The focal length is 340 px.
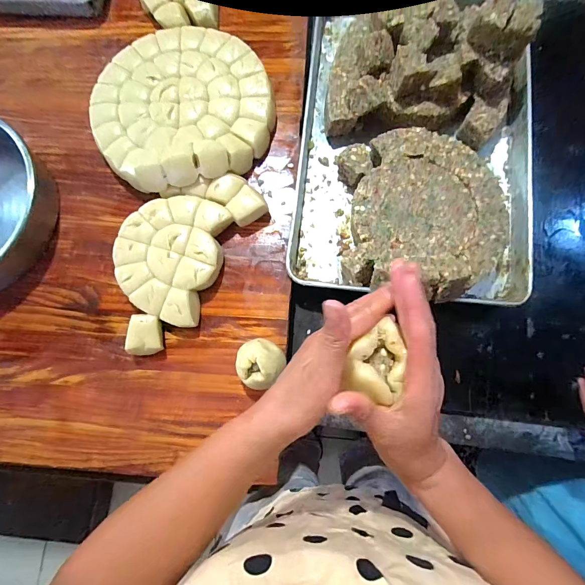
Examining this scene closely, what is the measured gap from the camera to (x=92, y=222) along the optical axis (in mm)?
617

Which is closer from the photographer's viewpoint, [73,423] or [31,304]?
[73,423]

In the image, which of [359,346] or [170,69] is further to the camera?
[170,69]

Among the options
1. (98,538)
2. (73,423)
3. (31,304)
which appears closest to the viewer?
(98,538)

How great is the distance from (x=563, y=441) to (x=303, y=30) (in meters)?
0.87

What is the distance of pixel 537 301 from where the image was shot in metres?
0.59

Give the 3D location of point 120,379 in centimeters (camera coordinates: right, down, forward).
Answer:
(-28.1, 14.1, 55.8)

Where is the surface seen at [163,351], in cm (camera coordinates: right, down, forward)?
(-21.2, 9.7, 56.2)

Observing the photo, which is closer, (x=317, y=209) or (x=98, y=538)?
(x=98, y=538)

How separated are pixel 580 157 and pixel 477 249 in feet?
0.99

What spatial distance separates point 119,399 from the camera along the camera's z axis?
553 millimetres

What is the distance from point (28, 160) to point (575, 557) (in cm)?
115.2

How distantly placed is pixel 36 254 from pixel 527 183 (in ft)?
2.87

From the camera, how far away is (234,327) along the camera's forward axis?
570 millimetres

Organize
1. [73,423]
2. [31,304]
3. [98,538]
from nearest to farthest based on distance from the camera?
[98,538]
[73,423]
[31,304]

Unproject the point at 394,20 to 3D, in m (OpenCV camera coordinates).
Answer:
(0.173, -0.462, 0.581)

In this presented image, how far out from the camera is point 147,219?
1.848 ft

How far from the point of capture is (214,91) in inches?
23.86

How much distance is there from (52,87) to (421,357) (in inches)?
33.55

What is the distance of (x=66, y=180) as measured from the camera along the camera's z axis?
0.63 meters

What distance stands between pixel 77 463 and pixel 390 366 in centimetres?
53.7

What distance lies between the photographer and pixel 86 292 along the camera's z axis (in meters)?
0.59

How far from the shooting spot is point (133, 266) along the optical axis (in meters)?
0.55
